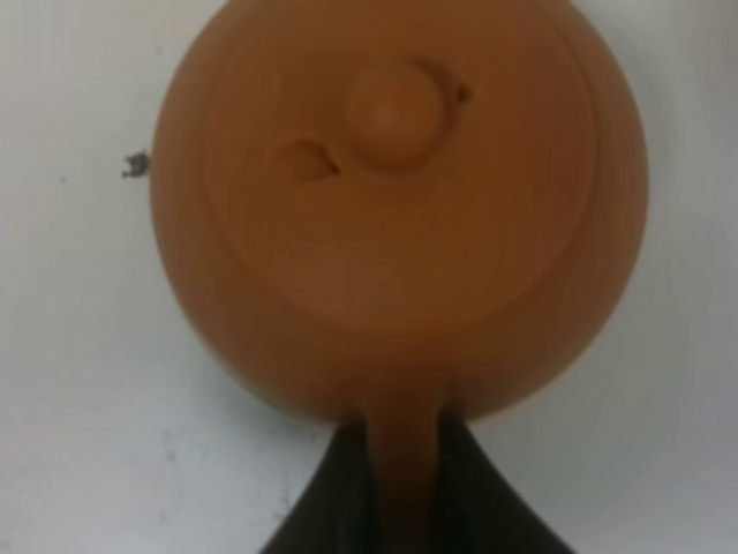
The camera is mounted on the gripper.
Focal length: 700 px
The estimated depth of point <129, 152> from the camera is 171 millimeters.
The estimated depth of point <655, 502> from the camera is 164 millimeters.
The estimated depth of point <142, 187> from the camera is 170 millimeters.
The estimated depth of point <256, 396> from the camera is 165 millimeters.
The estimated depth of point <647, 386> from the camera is 165 millimeters.
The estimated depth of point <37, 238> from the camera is 172 millimeters.
